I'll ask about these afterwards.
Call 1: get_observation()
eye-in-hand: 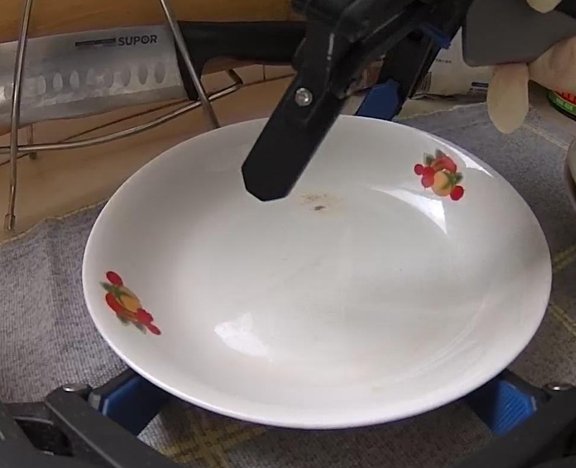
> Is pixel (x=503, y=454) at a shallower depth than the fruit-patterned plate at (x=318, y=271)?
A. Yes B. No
A. Yes
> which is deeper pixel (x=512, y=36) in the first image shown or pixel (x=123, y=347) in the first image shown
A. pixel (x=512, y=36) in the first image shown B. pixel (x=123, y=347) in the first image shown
A. pixel (x=512, y=36) in the first image shown
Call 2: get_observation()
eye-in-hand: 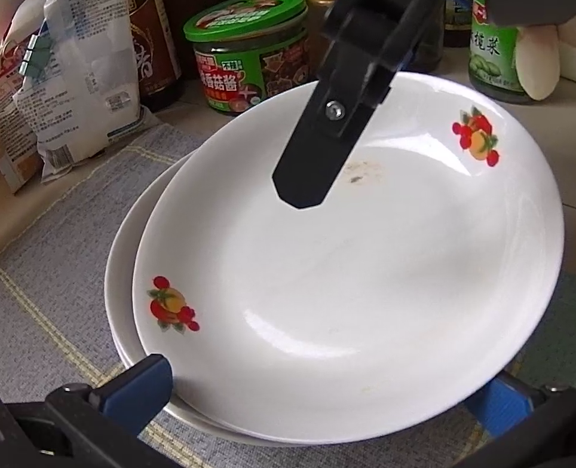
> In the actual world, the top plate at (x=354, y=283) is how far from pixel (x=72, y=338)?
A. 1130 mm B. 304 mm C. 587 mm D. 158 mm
D. 158 mm
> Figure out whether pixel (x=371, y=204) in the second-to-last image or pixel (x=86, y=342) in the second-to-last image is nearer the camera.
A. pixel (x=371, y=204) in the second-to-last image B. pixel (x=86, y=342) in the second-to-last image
B. pixel (x=86, y=342) in the second-to-last image
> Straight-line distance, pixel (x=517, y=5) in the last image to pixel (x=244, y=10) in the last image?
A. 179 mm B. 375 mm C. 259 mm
C. 259 mm
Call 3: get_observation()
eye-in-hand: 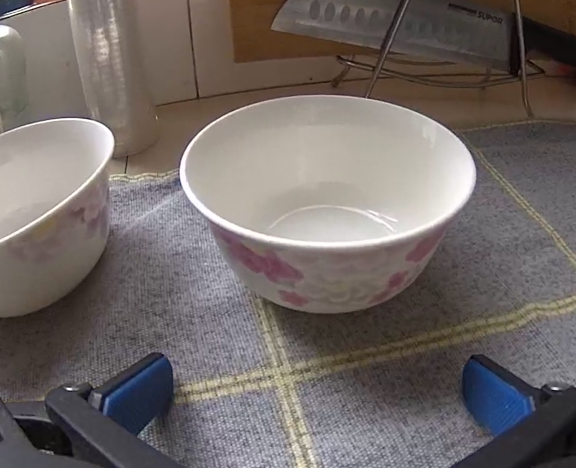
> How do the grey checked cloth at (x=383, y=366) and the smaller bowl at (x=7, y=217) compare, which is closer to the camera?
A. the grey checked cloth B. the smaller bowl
A. the grey checked cloth
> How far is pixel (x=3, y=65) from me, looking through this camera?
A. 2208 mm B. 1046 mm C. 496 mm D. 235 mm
D. 235 mm
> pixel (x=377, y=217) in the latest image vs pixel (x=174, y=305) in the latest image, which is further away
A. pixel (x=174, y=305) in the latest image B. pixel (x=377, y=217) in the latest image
B. pixel (x=377, y=217) in the latest image
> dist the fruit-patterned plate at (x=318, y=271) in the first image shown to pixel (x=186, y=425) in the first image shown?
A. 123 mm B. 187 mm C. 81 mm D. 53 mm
C. 81 mm
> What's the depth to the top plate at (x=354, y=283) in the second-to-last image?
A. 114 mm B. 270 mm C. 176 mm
C. 176 mm
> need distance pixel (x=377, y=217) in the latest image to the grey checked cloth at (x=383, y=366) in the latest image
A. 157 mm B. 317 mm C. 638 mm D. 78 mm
D. 78 mm
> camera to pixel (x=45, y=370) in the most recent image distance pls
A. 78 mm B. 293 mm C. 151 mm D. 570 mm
C. 151 mm
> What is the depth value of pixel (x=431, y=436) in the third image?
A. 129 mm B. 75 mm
A. 129 mm
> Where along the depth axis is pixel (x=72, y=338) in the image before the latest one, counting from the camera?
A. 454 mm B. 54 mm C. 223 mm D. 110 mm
C. 223 mm
